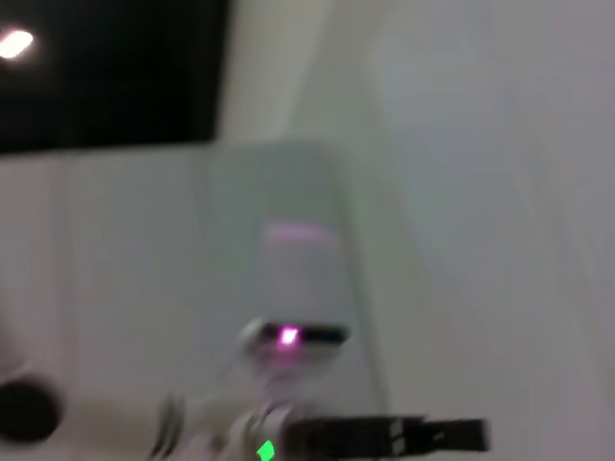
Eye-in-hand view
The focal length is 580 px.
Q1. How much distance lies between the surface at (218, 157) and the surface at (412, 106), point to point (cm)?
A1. They're about 46.3 centimeters apart.

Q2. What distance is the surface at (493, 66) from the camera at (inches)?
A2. The depth is 29.5 inches.

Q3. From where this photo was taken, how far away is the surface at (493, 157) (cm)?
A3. Roughly 77.5 centimeters.

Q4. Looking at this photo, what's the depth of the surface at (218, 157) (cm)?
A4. 122.2 centimeters, roughly.

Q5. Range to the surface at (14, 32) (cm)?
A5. Roughly 353.4 centimeters.

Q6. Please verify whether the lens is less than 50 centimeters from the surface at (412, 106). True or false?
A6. false

